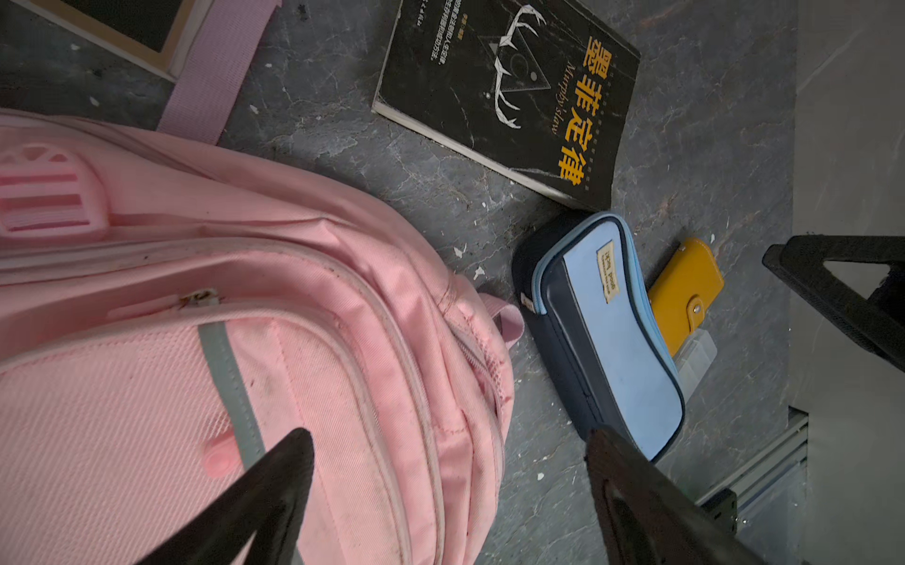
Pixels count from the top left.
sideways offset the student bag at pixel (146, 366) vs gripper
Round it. Left by 5 inches
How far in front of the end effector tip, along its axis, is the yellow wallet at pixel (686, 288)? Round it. Around 9 inches
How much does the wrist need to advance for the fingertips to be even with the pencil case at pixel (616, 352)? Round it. Around 6 inches
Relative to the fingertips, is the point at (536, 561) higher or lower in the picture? Lower
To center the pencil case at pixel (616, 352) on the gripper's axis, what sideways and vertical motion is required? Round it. Right by 6 inches / down by 4 inches
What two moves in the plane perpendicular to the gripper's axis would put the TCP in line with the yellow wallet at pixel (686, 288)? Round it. Right by 10 inches / down by 3 inches
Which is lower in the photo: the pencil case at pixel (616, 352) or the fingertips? The fingertips
